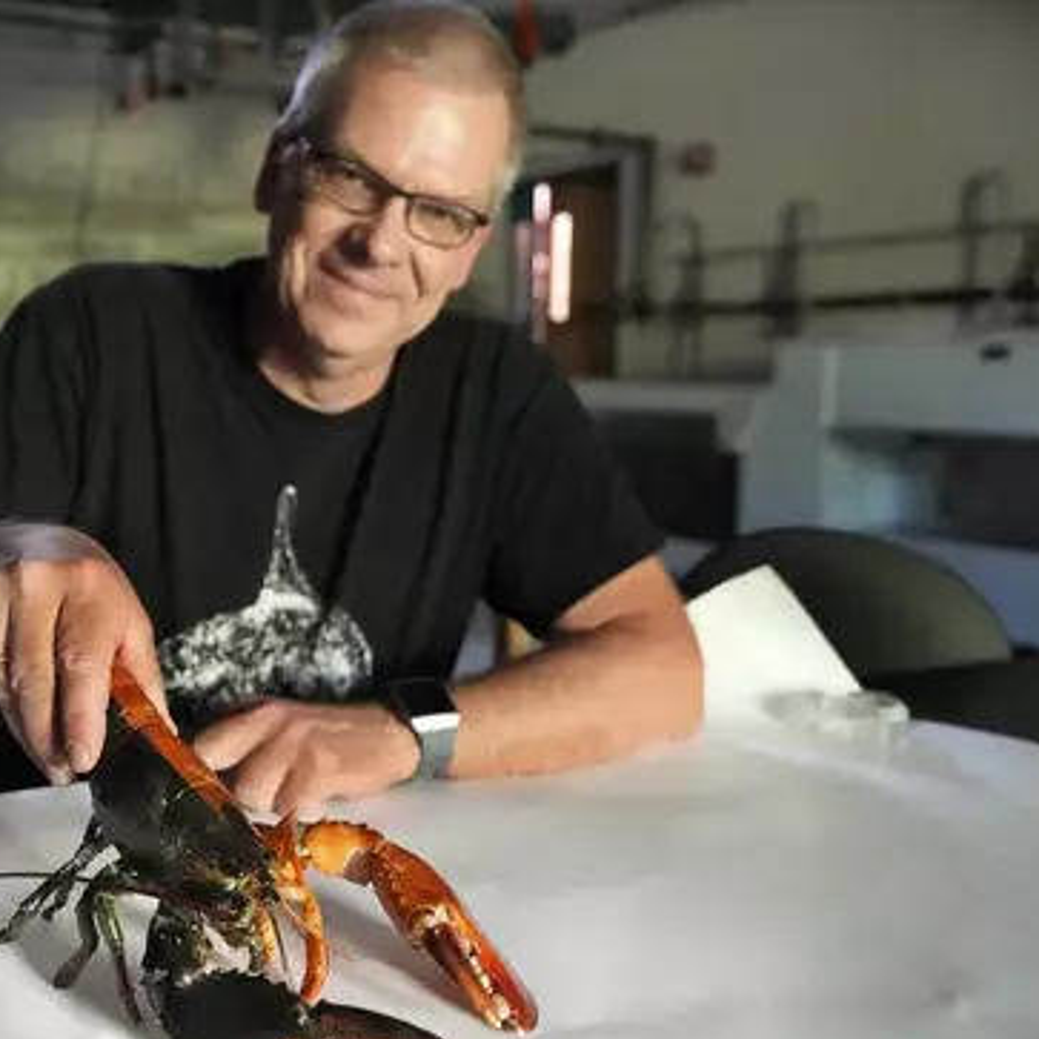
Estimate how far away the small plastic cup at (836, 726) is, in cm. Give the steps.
Edge pixels: (764, 698), (908, 736)
True size ≈ 11.5 cm
Apparent size = sqrt((908 - 764)^2 + (736 - 698)^2) = 149 px
Focal length ≈ 1490 px
Depth = focal length * true size / apparent size = 1490 * 11.5 / 149 = 115.0 cm
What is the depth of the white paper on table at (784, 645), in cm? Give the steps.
Edge pixels: (705, 720), (850, 669)
True size ≈ 13.0 cm
Apparent size = sqrt((850 - 705)^2 + (720 - 669)^2) = 154 px
Depth = focal length * true size / apparent size = 1490 * 13.0 / 154 = 125.8 cm
